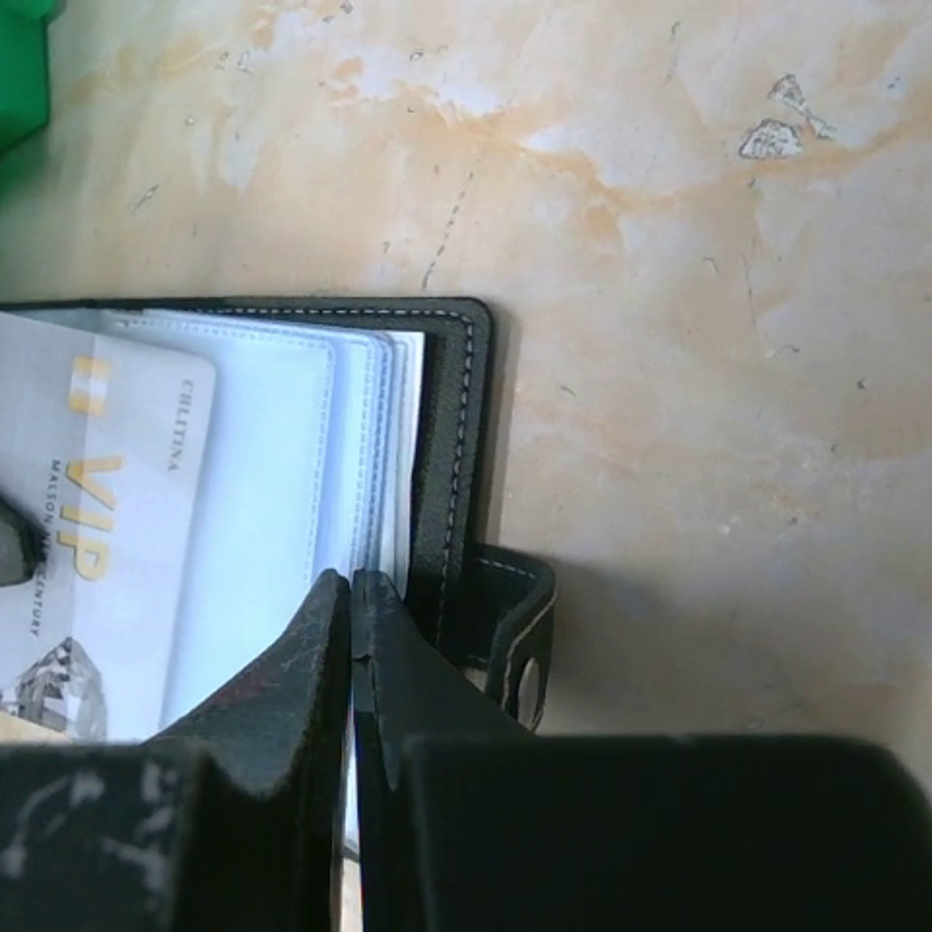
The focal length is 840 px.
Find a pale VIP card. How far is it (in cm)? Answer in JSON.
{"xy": [92, 402], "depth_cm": 16.7}
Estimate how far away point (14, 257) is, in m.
0.232
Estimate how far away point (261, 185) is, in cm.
17.8
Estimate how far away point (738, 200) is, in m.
0.122
